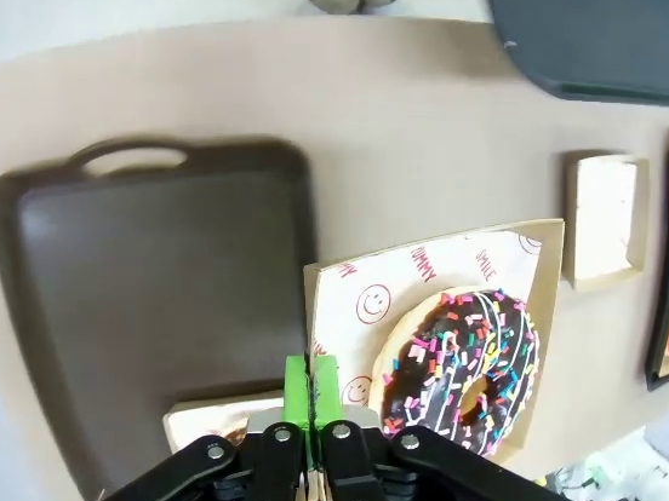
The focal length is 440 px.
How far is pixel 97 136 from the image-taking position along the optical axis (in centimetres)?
32.4

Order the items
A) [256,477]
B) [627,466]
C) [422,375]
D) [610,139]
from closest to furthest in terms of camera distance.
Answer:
1. [256,477]
2. [422,375]
3. [610,139]
4. [627,466]

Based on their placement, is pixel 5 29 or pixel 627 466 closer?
pixel 627 466

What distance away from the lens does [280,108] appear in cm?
35.1

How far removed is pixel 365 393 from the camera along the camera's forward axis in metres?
0.170

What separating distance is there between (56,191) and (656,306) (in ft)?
2.436

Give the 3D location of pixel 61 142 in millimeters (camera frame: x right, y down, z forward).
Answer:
(-233, -92, 317)

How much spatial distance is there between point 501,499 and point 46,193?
38.7 cm

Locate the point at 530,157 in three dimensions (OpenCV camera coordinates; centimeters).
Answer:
(19.9, -9.4, 41.0)

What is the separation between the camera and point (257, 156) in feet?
1.136

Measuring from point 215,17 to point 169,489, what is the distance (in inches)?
46.98

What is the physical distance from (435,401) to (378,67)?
0.958ft

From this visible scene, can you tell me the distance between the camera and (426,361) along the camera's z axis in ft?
0.533

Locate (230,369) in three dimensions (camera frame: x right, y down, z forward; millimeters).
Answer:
(-96, 111, 390)

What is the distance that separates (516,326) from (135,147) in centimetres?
30.4

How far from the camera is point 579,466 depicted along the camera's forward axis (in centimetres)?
76.0

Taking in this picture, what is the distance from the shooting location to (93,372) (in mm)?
363

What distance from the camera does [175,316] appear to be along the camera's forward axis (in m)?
0.368

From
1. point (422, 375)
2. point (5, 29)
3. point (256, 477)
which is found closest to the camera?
point (256, 477)

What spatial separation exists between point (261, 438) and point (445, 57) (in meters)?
0.370

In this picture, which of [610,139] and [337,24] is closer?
[337,24]

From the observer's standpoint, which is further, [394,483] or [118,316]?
[118,316]

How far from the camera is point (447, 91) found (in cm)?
37.7
